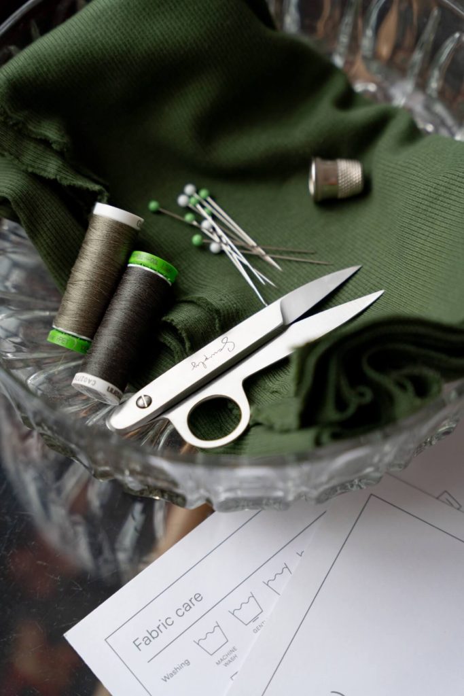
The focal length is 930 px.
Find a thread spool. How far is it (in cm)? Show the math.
Pixel: (125, 327)
Edges: (92, 397), (158, 258)
Size in the image = sqrt((158 - 92)^2 + (397 - 258)^2) = 154 px
Actual size: about 5.4 cm
Depth = focal length * actual size / size in the image = 930 * 5.4 / 154 = 32.6 cm
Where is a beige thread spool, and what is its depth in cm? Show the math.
Pixel: (94, 276)
Edges: (66, 346), (120, 209)
Size in the image = sqrt((120 - 66)^2 + (346 - 209)^2) = 147 px
Actual size: about 5.3 cm
Depth = focal length * actual size / size in the image = 930 * 5.3 / 147 = 33.5 cm
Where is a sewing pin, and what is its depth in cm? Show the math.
Pixel: (219, 249)
Edges: (191, 240), (329, 265)
Size in the image = sqrt((329 - 191)^2 + (265 - 240)^2) = 140 px
Actual size: about 5.4 cm
Depth = focal length * actual size / size in the image = 930 * 5.4 / 140 = 35.9 cm
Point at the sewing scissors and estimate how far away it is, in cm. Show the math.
Pixel: (238, 359)
Edges: (117, 431), (359, 268)
Size in the image = sqrt((359 - 117)^2 + (431 - 268)^2) = 292 px
Actual size: about 9.9 cm
Depth = focal length * actual size / size in the image = 930 * 9.9 / 292 = 31.5 cm
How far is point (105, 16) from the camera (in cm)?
34.3
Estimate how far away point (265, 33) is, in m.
0.360
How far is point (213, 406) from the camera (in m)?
0.324
